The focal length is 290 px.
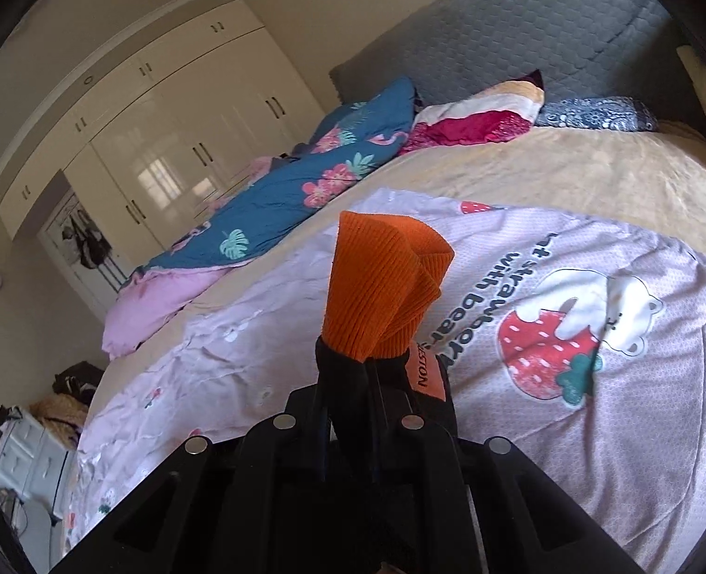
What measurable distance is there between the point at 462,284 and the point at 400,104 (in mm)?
1079

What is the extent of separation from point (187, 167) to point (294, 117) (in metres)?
1.102

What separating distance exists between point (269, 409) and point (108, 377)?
1.248 meters

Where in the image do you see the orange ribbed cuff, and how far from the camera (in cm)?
(382, 288), 9.6 cm

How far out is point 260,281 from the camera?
613mm

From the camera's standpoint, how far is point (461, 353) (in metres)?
0.246

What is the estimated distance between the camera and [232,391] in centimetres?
38.5

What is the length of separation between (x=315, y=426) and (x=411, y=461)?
0.096 ft

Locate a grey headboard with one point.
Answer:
(513, 45)

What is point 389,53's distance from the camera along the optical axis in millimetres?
1129

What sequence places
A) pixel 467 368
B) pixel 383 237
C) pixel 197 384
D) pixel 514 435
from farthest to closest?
pixel 197 384 → pixel 467 368 → pixel 514 435 → pixel 383 237

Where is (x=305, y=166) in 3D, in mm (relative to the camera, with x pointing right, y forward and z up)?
(-159, 898, 409)

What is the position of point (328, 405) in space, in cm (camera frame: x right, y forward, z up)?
(-0.8, 9.1, -4.0)

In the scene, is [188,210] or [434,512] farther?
[188,210]

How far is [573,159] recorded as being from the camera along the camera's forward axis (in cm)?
39.2

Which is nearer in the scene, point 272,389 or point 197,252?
point 272,389

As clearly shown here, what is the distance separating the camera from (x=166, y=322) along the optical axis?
0.980 metres

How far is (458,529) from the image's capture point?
3.8 centimetres

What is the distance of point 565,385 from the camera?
0.165m
